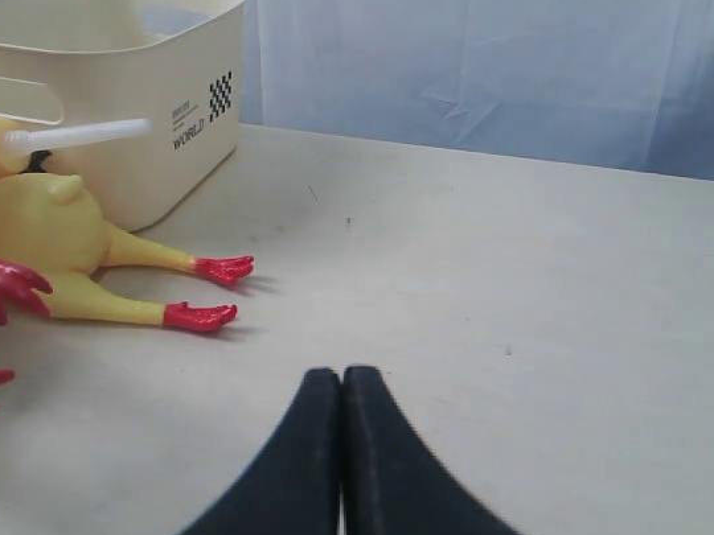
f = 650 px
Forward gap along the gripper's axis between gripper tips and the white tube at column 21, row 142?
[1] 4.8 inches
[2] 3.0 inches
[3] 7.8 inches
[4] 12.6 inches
4

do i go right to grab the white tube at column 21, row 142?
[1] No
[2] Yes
1

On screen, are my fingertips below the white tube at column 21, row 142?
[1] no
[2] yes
2

